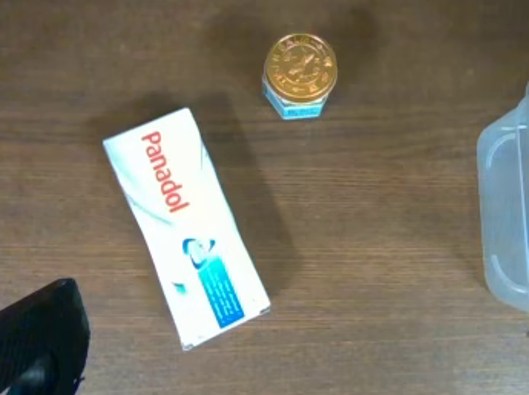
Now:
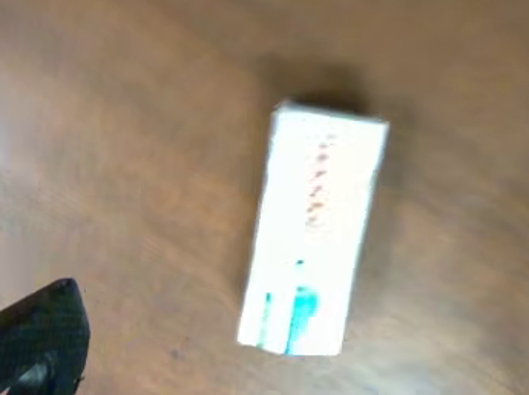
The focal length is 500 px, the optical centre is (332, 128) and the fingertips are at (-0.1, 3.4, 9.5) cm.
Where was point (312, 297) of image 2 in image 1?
[213, 265]
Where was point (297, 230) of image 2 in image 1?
[170, 220]
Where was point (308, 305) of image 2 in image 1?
[215, 273]
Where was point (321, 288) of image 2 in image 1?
[217, 254]
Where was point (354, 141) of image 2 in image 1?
[172, 128]
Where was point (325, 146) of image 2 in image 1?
[153, 146]
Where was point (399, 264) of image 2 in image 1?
[292, 214]
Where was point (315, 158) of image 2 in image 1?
[151, 160]
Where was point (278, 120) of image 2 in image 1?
[108, 147]
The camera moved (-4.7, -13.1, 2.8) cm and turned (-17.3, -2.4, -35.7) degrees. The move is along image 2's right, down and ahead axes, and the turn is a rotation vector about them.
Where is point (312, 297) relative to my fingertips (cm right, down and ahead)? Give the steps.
Match in image 1: (213, 265)
Lens distortion: small
Without the rotation = (213, 265) rotated by (17.3, 2.4, 35.7) degrees = (224, 34)
Shift in y = 34 − 297 = -263 px
Pixels from centre = 34 − 128 = -94 px
Depth = (focal length × move down − pixels from centre × move ahead) ÷ shift = (500 × (-13.1) − (-94) × 2.8) ÷ (-263) = (-6550 − (-263.2)) ÷ (-263) = -6286.8 ÷ (-263) = 23.9 cm
Right of the camera = (x − centre x) × depth ÷ focal length = (312 − 332) × 23.9 ÷ 500 = -1.0 cm
Down from the camera = (y − centre y) × depth ÷ focal length = (297 − 128) × 23.9 ÷ 500 = 8.1 cm
From the fingertips = (right, down, depth) − fingertips = (-1.0, 8.1, 23.9) − (-0.1, 3.4, 9.5) = (-0.9, 4.7, 14.4) cm
Between the fingers? no
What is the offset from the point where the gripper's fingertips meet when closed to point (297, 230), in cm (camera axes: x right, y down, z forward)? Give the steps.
Match in image 1: (170, 220)
Lens distortion: small
Without the rotation = (170, 220) rotated by (17.3, 2.4, 35.7) degrees = (212, -29)
Shift in y = -29 − 230 = -259 px
Pixels from centre = -29 − 128 = -157 px
Depth = (focal length × move down − pixels from centre × move ahead) ÷ shift = (500 × (-13.1) − (-157) × 2.8) ÷ (-259) = (-6550 − (-439.6)) ÷ (-259) = -6110.4 ÷ (-259) = 23.6 cm
Right of the camera = (x − centre x) × depth ÷ focal length = (297 − 332) × 23.6 ÷ 500 = -1.7 cm
Down from the camera = (y − centre y) × depth ÷ focal length = (230 − 128) × 23.6 ÷ 500 = 4.8 cm
From the fingertips = (right, down, depth) − fingertips = (-1.7, 4.8, 23.6) − (-0.1, 3.4, 9.5) = (-1.6, 1.4, 14.1) cm
Between the fingers? no
